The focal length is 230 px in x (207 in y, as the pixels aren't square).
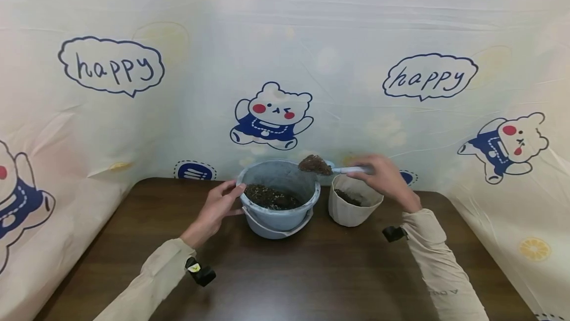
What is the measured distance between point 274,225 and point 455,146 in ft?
1.833

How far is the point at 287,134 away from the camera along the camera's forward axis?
59.9 cm

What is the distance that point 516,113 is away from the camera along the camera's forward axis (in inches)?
21.60

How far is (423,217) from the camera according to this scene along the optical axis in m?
0.395

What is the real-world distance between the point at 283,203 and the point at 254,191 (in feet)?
0.362

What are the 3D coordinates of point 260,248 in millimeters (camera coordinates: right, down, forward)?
(-60, 239, 580)

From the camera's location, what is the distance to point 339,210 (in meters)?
0.604

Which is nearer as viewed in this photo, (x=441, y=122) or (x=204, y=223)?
(x=204, y=223)

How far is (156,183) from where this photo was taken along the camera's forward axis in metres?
0.754

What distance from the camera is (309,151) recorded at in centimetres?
64.9

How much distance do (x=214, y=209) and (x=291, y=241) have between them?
9.90 inches

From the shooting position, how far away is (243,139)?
24.08 inches

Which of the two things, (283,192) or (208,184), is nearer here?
(283,192)

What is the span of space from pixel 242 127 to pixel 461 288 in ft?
1.772

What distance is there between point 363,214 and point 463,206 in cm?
38.0

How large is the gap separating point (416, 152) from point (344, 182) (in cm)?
22.8

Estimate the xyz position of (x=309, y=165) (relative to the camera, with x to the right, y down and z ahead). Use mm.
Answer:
(55, 12, 517)

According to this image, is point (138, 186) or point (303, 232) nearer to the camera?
point (303, 232)

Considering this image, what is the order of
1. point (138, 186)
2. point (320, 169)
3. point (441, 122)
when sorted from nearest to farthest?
point (320, 169)
point (441, 122)
point (138, 186)

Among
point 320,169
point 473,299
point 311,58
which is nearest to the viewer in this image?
point 473,299

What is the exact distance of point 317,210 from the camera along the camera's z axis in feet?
2.345

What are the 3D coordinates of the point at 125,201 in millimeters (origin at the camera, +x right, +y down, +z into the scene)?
(-445, 129, 680)

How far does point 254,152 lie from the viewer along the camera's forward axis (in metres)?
0.649
